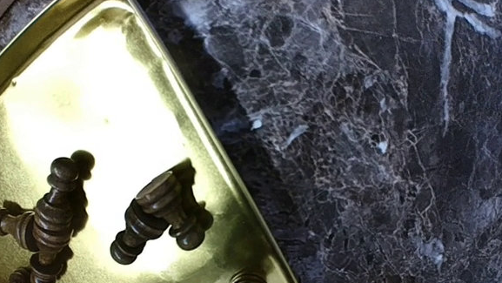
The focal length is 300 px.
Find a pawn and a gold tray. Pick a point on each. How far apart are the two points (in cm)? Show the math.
Pawn: pixel (159, 199), depth ~ 9.5 cm
Gold tray: pixel (88, 79), depth ~ 9.3 cm
Gap across the image ~ 5.0 cm
Depth gap = 9.5 - 9.3 = 0.2 cm
Distance = sqrt(gap across the image**2 + depth gap**2) = sqrt(5.0**2 + 0.2**2) = 5.0 cm
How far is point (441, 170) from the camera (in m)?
0.094
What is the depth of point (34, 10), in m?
0.086
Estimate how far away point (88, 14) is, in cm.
8.4
